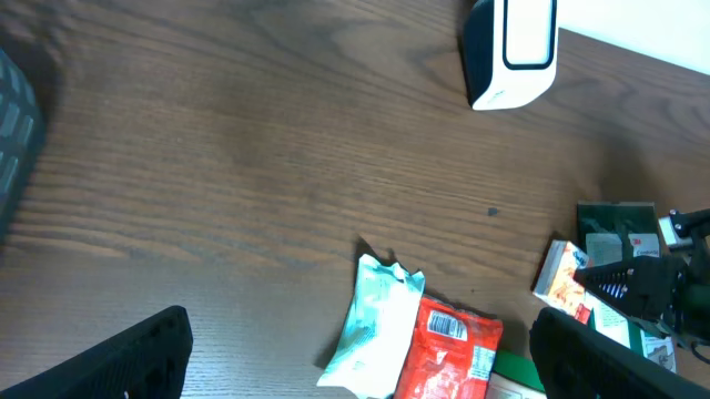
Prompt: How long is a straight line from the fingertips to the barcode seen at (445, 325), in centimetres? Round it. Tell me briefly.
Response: My estimate: 30 centimeters.

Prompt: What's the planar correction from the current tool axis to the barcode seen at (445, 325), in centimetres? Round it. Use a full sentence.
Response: Move the gripper 9 centimeters to the right and 20 centimeters down.

